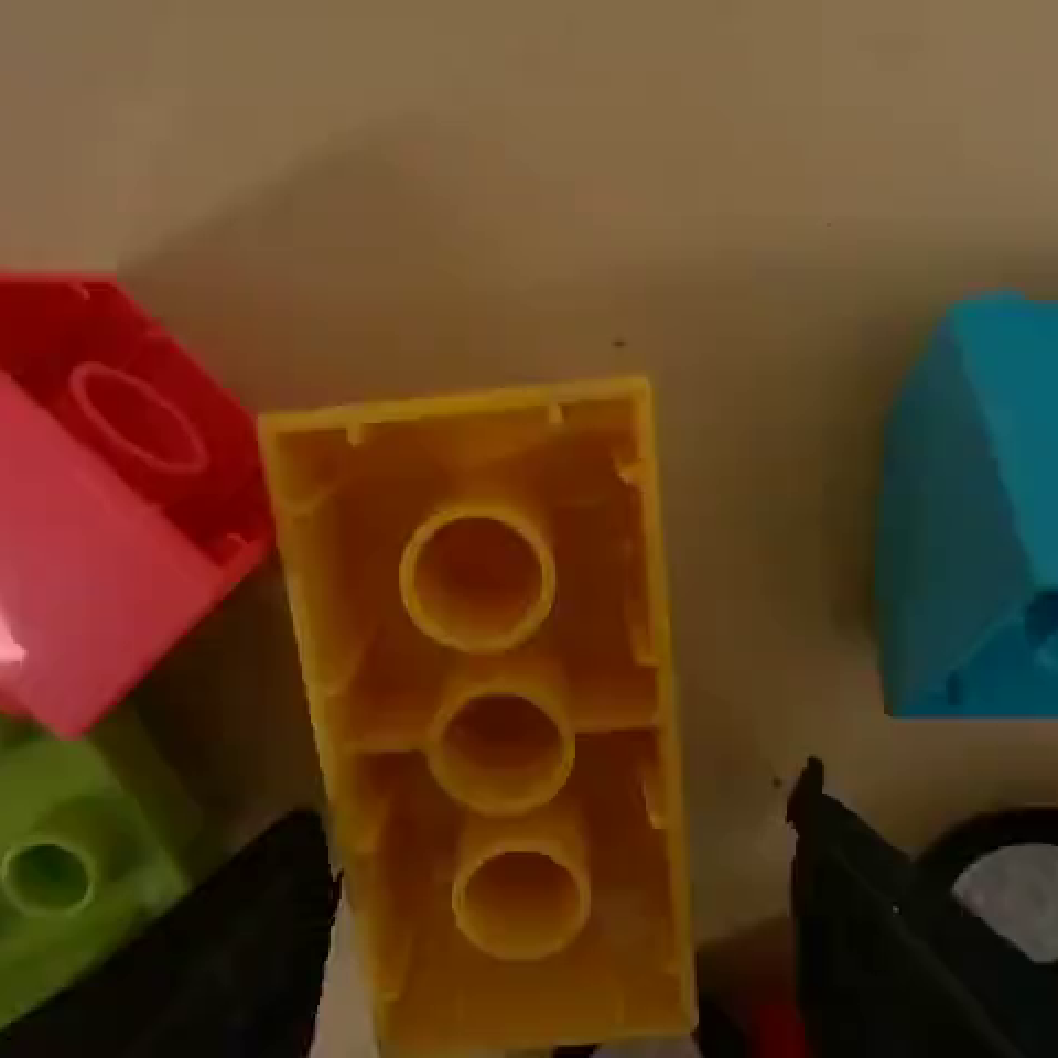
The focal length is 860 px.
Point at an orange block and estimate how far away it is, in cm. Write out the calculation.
Pixel: (474, 534)
Endpoints: (318, 740), (673, 703)
Size in pixels = √((673 - 318)² + (740 - 703)²) = 357 px
Real size ≈ 3.2 cm
Distance = focal length × real size / size in pixels = 860 × 3.2 / 357 = 7.7 cm
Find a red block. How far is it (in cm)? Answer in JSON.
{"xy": [51, 494], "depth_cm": 6.3}
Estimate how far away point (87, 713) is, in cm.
6.6
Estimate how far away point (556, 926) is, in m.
0.08
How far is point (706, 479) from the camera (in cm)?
9.5
